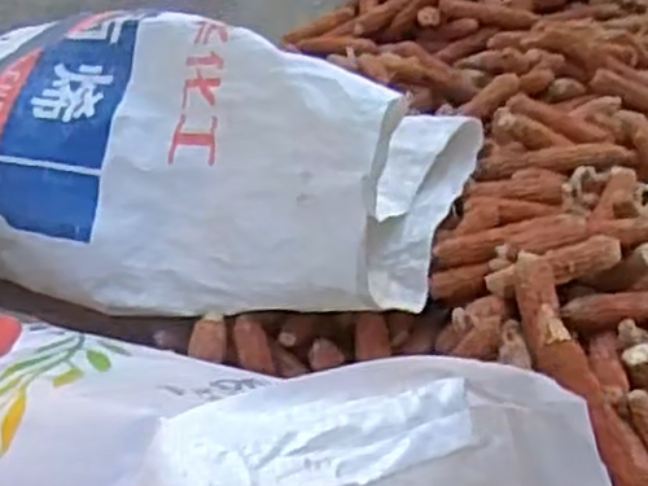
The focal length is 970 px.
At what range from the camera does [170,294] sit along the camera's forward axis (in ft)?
2.936

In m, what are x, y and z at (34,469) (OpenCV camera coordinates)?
(-0.133, 0.104, 0.441)

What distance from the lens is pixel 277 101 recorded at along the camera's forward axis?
84.7cm

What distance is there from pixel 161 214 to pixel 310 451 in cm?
49.8

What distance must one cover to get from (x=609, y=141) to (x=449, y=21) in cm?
49.6

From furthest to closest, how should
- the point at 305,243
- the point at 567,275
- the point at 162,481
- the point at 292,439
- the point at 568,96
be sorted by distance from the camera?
1. the point at 568,96
2. the point at 567,275
3. the point at 305,243
4. the point at 292,439
5. the point at 162,481

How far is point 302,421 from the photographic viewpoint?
1.470ft

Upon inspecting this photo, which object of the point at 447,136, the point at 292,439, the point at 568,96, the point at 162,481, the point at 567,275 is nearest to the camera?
the point at 162,481

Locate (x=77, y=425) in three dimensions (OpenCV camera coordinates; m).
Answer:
(-0.115, 0.085, 0.446)

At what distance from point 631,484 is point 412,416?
0.350 m

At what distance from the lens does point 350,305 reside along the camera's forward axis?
32.11 inches

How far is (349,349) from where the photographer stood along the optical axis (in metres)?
0.909

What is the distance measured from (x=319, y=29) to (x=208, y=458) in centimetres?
131.1

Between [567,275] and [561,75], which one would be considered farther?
[561,75]

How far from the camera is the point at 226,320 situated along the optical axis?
87.5 centimetres

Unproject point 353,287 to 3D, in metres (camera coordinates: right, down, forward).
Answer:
(0.023, 0.036, 0.796)

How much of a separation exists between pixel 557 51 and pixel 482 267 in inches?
21.02

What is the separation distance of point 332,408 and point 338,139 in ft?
1.165

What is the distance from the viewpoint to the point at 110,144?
92.7 cm

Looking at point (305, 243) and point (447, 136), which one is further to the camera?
point (447, 136)

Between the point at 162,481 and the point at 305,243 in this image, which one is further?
the point at 305,243

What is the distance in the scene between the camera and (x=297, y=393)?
1.564 feet

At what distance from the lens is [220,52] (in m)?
0.894
